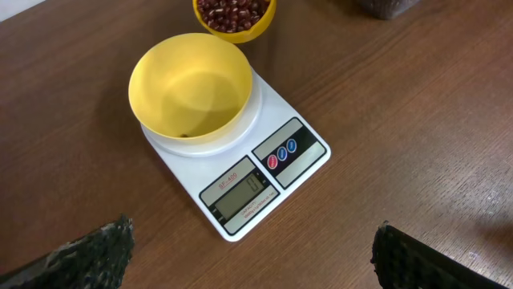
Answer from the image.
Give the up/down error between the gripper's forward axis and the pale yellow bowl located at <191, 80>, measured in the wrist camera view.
up: 0.6cm
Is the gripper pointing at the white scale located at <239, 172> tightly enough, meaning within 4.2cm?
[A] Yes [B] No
[B]
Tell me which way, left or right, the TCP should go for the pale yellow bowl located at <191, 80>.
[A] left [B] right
[A]
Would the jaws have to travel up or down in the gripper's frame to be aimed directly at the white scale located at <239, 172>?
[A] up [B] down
[B]
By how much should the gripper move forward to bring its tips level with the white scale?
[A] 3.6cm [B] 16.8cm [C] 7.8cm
[B]
